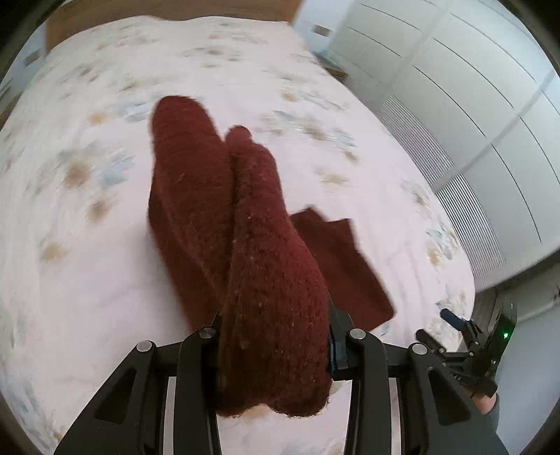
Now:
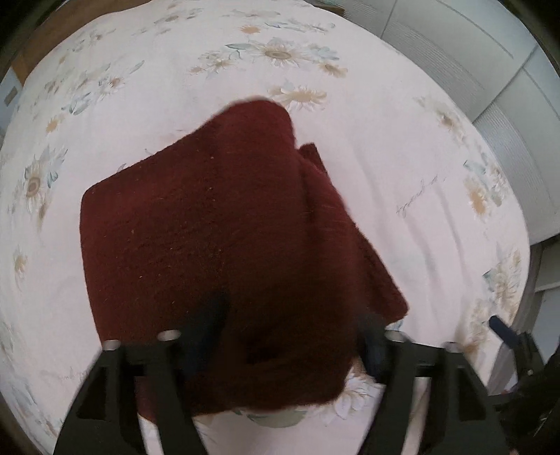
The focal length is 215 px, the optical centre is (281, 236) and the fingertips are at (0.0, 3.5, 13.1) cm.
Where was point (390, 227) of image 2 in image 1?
[381, 270]
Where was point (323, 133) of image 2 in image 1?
[347, 210]
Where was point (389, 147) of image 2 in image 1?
[382, 221]
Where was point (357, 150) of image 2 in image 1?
[365, 223]
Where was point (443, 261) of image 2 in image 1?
[410, 293]
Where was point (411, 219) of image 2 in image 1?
[392, 267]
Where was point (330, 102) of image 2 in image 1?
[351, 187]
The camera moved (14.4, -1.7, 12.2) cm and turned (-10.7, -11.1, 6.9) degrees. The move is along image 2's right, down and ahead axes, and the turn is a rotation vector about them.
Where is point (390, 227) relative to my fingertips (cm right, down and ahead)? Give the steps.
In image 1: (381, 270)
Lens distortion: too large to triangulate
Depth ≈ 21.5 cm
Right of the camera ≈ 12.0 cm
Down from the camera ≈ -1.0 cm
From the fingertips = (right, down, depth) − fingertips = (12.0, -1.0, 21.5) − (0.0, 3.5, 13.1) = (12.0, -4.5, 8.4) cm
If I closed now, would that point be between the fingertips? no
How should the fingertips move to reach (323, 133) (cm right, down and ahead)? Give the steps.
In image 1: (347, 210)
Lens distortion: small
Corrected for the turn = (347, 210) rotated by (10.7, 11.1, -6.9) degrees = (394, 152)
Shift in x = 394 − 323 = 71 px
Pixels from centre = 394 − 281 = 113 px
Depth = (focal length × move right − pixels from centre × move ahead) / shift = (215 × 14.4 − 113 × 12.2) / 71 = (3096 − 1378.6) / 71 = 1717.4 / 71 = 24.2 cm
Right of the camera ≈ 5.2 cm
Down from the camera ≈ -12.9 cm
From the fingertips = (right, down, depth) − fingertips = (5.2, -12.9, 24.2) − (0.0, 3.5, 13.1) = (5.2, -16.4, 11.1) cm
If I closed now, would that point be between the fingertips? no
